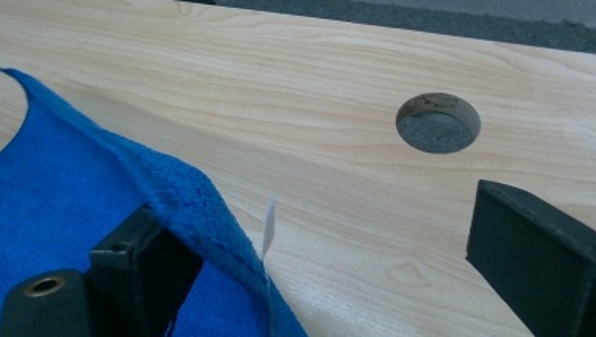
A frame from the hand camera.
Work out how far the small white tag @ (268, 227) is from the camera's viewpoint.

about 19.1 centimeters

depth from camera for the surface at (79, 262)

about 19.9 centimeters

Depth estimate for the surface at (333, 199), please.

about 19.4 centimeters

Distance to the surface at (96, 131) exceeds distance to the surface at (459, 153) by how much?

about 6.2 centimeters

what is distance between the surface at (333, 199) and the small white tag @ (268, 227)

about 4.0 centimeters

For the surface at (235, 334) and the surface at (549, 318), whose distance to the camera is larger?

the surface at (235, 334)

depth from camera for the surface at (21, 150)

about 26.3 centimeters

